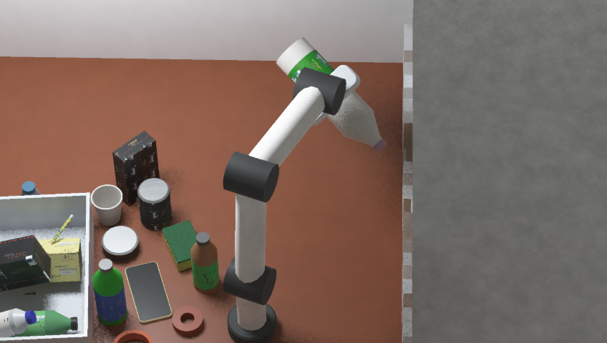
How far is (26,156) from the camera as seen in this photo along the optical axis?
518.0 cm

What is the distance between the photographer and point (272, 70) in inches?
210.35

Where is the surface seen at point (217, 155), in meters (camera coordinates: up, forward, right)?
(0.038, 5.174, -0.206)

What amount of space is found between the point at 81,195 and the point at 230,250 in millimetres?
366

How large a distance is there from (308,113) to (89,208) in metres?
0.628

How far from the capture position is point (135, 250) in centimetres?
497.0

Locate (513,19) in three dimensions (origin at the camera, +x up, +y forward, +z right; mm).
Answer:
(458, 6521, 632)

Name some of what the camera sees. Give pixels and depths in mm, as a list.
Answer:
- sponge [180, 243]: 4963 mm
- cup [107, 204]: 5061 mm

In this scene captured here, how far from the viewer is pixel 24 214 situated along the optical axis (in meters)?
4.991

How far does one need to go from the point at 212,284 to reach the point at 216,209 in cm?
24.1

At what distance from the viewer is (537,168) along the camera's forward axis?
242.34 inches

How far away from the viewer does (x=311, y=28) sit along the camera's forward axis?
5266 millimetres

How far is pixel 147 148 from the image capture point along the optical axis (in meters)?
4.985

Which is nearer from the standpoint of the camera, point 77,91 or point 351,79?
point 351,79

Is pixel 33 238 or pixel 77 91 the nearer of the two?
pixel 33 238

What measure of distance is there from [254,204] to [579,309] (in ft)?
5.318

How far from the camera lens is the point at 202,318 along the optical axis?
4.875 metres
